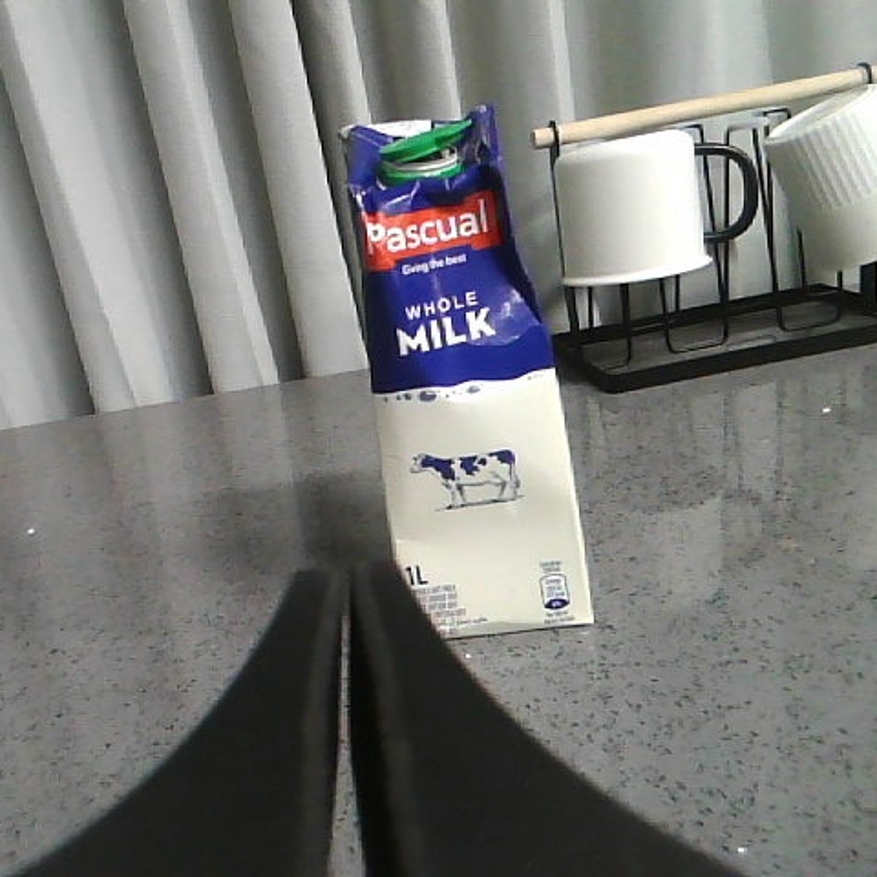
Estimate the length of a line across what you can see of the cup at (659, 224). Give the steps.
Actual size ≈ 8.9 cm
Edge pixels: (652, 133), (664, 277)
Size in the image = √((664 − 652)² + (277 − 133)²) = 144 px
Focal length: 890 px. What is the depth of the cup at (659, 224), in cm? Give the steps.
Depth = focal length × actual size / size in the image = 890 × 8.9 / 144 = 55.0 cm
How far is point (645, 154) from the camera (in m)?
0.555
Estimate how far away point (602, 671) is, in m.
0.320
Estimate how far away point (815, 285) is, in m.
0.726
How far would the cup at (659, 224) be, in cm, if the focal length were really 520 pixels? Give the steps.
Depth = focal length × actual size / size in the image = 520 × 8.9 / 144 = 32.1 cm
